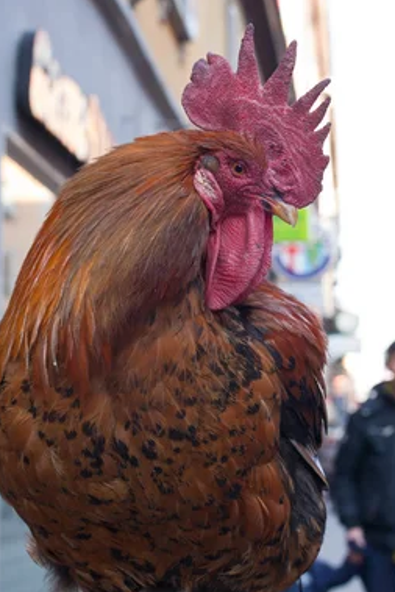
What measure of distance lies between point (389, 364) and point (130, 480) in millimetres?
3815

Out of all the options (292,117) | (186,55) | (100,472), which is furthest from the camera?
(186,55)

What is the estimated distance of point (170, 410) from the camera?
1.92 metres

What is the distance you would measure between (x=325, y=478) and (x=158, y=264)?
62 centimetres

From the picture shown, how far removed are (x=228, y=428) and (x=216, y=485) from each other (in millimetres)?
104

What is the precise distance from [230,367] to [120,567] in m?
0.45

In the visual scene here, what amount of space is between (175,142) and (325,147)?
16.1 inches

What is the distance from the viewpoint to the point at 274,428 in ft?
6.71

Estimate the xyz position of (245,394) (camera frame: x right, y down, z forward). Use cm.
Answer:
(9, 18, 200)

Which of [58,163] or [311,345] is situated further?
[58,163]

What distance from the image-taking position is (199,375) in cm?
195

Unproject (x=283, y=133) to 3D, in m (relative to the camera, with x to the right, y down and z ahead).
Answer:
(0.18, -0.34, 2.21)

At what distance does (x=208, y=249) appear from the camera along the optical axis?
6.82 feet

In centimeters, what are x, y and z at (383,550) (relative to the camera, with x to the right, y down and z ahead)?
(94, 128, 536)

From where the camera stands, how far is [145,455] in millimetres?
1911

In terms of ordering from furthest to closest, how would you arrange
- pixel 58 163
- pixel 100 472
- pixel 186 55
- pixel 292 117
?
1. pixel 186 55
2. pixel 58 163
3. pixel 292 117
4. pixel 100 472

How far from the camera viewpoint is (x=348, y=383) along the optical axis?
161 feet

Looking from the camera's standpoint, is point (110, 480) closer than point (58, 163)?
Yes

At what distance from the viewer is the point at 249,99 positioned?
7.31ft

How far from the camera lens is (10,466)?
6.48 feet

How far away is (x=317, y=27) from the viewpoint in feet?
117

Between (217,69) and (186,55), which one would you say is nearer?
(217,69)

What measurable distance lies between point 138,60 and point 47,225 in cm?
736
